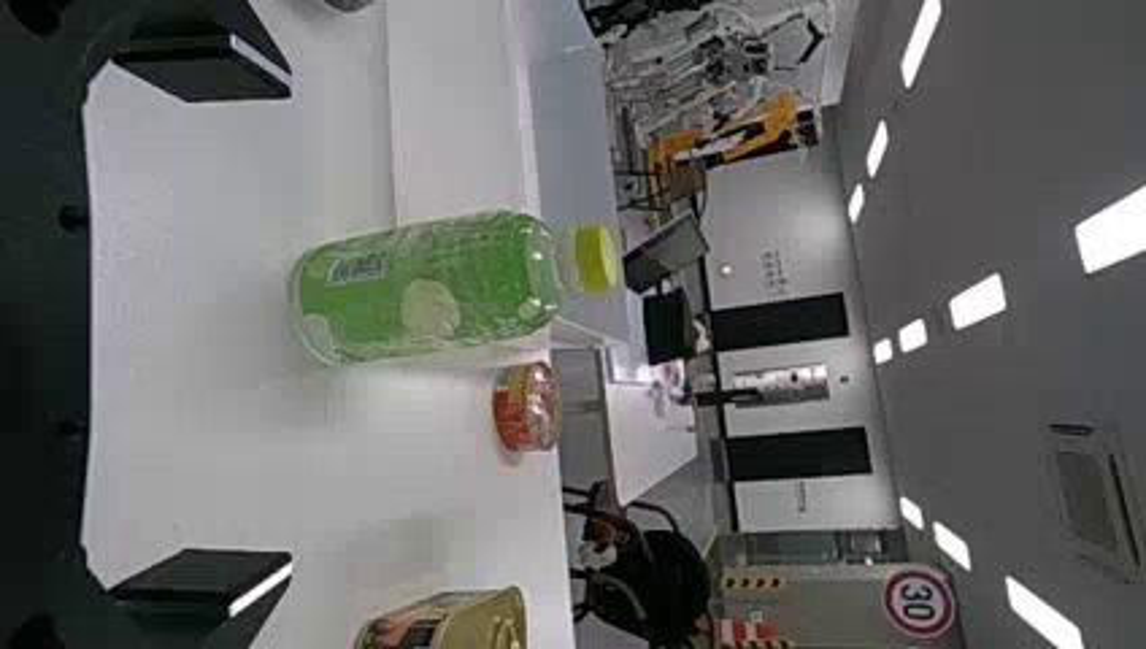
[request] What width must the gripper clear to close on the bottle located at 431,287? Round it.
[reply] Roughly 6 centimetres
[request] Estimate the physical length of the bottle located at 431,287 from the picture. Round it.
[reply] Roughly 15 centimetres
